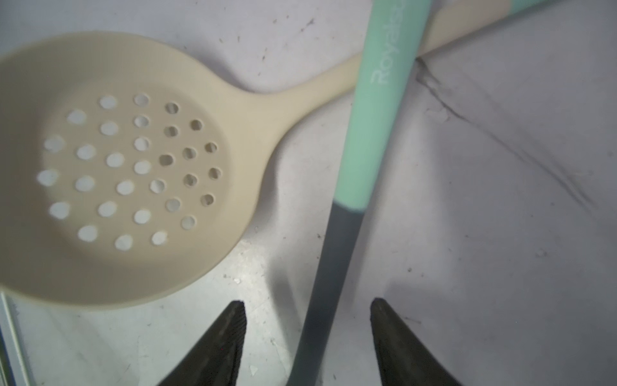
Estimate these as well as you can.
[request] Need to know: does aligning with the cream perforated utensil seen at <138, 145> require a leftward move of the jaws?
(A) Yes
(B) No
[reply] (A) Yes
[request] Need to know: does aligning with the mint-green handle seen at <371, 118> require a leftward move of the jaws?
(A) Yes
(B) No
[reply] (B) No
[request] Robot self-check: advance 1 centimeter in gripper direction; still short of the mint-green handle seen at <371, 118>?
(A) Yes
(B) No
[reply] (A) Yes
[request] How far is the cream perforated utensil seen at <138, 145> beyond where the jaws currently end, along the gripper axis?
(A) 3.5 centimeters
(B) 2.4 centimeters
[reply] (A) 3.5 centimeters
